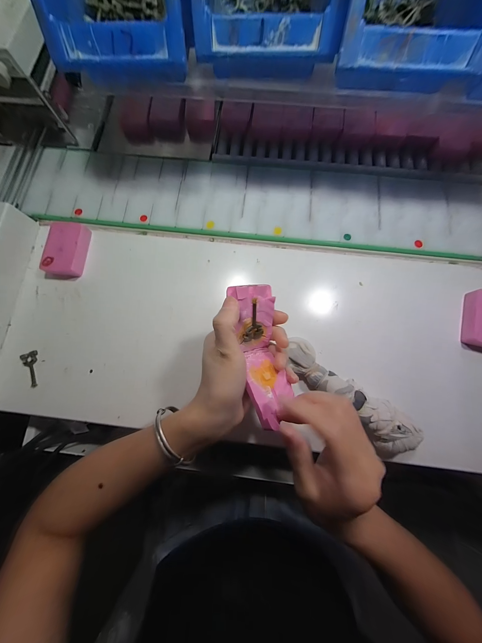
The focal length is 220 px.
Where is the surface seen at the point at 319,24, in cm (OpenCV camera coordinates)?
(6.5, -24.6, 18.0)

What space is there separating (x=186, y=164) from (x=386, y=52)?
0.829 feet

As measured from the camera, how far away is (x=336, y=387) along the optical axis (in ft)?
0.779

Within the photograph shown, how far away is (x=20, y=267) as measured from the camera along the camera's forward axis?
0.297m

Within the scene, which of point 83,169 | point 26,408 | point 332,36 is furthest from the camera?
point 83,169

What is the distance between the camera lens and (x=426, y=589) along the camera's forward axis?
19.9 centimetres

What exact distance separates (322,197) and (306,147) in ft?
0.331

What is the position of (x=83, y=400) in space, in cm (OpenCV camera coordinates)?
(-19.5, 9.7, 26.9)

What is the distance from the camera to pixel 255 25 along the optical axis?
0.181 m

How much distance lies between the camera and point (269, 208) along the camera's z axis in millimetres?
310

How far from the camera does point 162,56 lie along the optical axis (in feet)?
0.622

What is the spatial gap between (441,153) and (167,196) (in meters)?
0.405

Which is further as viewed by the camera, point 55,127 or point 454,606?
point 55,127

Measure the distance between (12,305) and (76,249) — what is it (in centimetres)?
11.3

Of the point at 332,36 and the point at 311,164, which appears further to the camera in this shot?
the point at 311,164

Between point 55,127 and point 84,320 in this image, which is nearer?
point 84,320

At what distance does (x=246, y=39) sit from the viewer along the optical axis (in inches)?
7.33

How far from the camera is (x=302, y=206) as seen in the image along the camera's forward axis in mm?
309

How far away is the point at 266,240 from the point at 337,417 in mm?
240

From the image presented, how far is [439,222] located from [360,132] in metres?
0.174

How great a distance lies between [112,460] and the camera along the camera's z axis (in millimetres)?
204

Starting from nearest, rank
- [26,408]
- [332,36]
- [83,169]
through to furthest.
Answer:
1. [332,36]
2. [26,408]
3. [83,169]

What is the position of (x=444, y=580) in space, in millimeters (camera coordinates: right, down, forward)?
(193, 245, 206)
